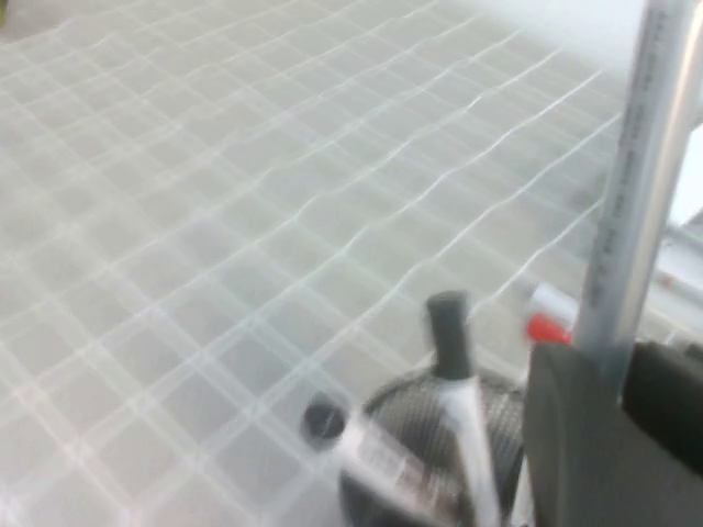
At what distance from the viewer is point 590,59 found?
619mm

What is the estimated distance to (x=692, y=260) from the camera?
0.398m

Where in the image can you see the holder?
[423,429]

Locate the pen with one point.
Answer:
[643, 165]

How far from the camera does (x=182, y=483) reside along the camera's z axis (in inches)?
12.93

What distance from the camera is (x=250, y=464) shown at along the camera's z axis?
0.335m

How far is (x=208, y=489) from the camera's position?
32.6 centimetres

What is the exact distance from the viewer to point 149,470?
1.097 feet

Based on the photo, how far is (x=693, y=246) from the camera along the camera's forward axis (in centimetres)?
40.0
